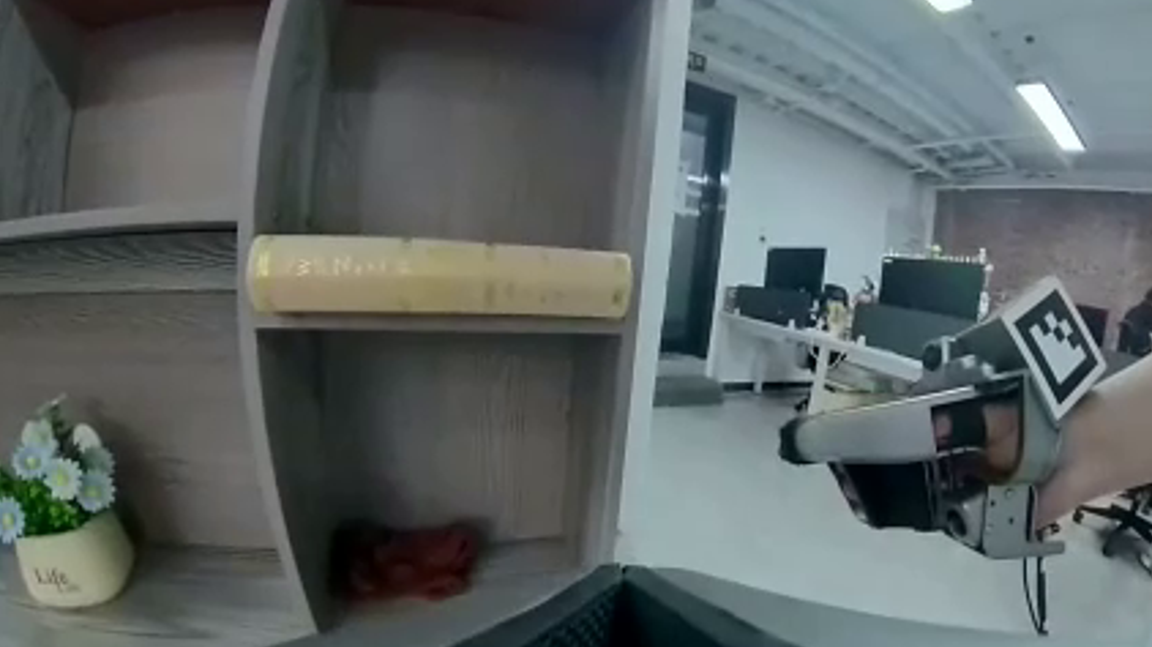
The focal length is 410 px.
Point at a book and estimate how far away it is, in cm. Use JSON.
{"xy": [438, 282], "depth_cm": 22.0}
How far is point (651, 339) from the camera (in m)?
0.464
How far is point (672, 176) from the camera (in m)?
0.431
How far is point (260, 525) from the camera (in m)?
0.341
